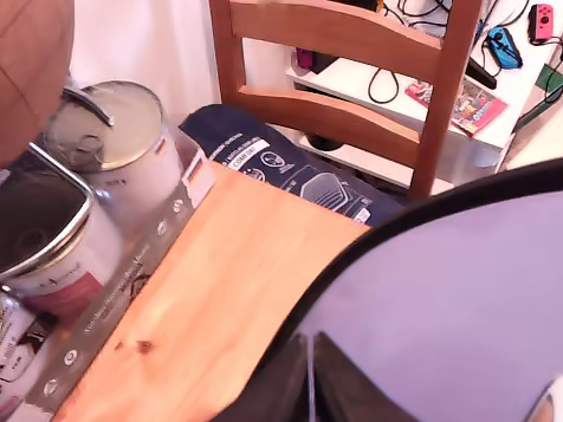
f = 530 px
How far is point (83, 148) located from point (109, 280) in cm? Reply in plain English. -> In the real scene, point (83, 148) and point (109, 280) are separated by 11.1 centimeters, point to point.
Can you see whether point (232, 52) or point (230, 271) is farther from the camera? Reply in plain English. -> Measured from the camera, the farther of point (232, 52) and point (230, 271) is point (232, 52).
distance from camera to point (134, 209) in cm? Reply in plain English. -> Point (134, 209) sits 46.5 centimeters from the camera.
